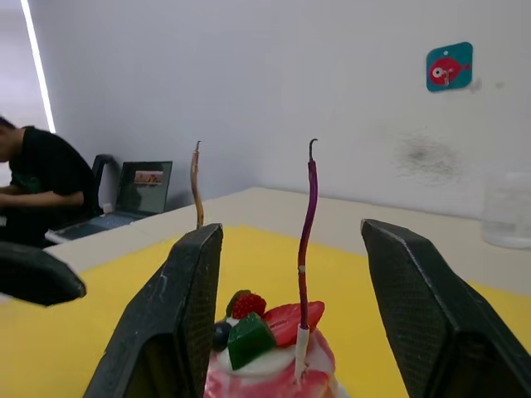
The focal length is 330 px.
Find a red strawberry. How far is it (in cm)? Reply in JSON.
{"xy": [250, 303], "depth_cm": 17.7}
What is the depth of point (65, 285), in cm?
15.5
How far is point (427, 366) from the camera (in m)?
0.064
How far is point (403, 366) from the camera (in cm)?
7.5
